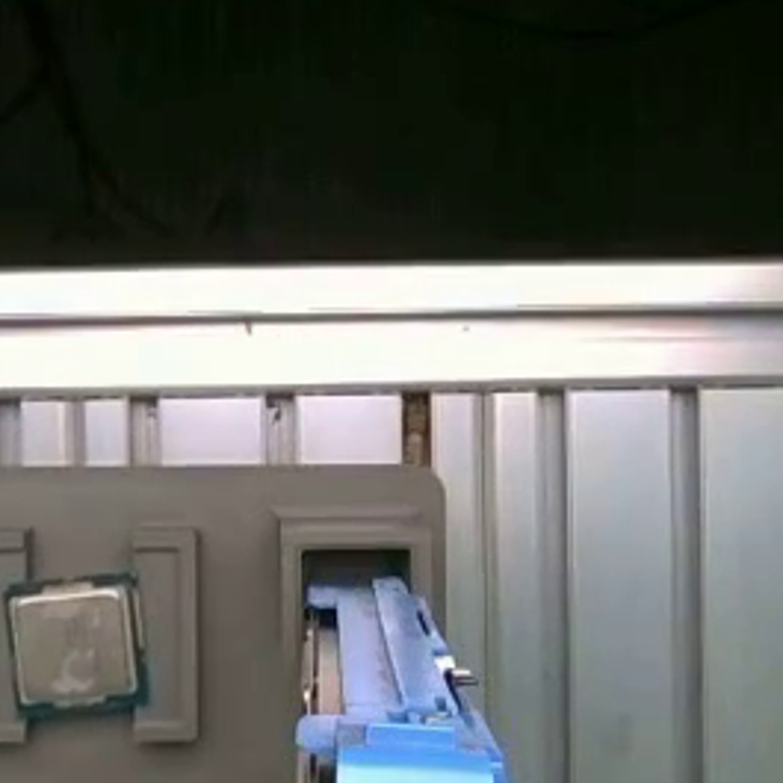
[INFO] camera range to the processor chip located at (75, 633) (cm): 32.1
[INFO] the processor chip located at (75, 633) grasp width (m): 0.035
